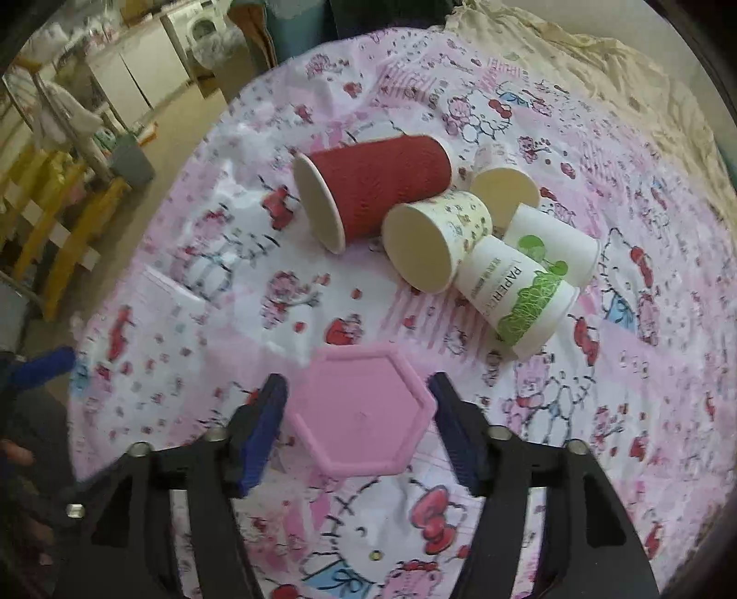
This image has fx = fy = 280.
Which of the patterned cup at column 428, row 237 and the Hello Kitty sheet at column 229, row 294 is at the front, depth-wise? The patterned cup.
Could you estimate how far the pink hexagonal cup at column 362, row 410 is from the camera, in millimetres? 94 millimetres.
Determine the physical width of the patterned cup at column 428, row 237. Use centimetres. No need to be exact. 6 centimetres.
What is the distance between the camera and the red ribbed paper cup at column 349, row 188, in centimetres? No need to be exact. 19 centimetres.
